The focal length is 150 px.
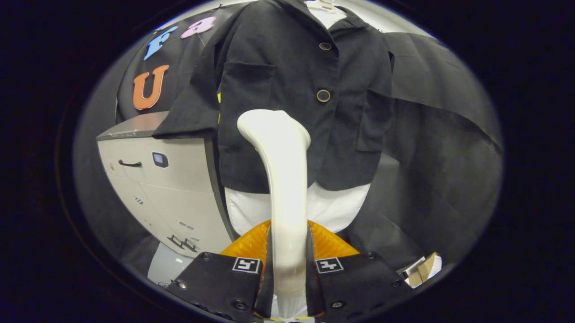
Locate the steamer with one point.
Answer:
[282,179]

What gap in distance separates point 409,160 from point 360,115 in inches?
26.09

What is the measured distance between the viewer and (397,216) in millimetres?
671

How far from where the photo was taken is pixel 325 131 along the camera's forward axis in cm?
24.9

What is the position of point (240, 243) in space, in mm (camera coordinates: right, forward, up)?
(-39, 88, -70)

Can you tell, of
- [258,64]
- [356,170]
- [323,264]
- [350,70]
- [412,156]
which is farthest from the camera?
[412,156]

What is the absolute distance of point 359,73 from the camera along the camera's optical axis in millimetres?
210

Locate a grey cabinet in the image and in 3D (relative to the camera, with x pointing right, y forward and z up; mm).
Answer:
(170, 188), at (-302, 260, -73)

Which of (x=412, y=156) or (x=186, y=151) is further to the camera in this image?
(x=412, y=156)

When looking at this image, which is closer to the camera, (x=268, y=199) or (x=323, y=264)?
(x=323, y=264)

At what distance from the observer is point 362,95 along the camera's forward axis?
0.23 meters

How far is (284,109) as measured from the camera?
0.22 meters

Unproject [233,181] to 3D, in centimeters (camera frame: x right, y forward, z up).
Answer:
(-10.3, 24.0, -3.7)

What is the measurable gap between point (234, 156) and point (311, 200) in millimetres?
190

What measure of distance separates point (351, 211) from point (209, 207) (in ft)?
1.23

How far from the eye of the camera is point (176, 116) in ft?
0.62

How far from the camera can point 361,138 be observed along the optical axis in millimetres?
265

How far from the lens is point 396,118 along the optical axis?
668mm

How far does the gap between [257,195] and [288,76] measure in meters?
0.25

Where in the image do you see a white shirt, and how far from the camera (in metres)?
(332,206), 0.323 metres

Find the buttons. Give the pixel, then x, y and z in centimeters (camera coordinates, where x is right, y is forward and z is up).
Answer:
(323, 95), at (5.4, 21.9, 13.3)

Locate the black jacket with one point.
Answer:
[287, 80]
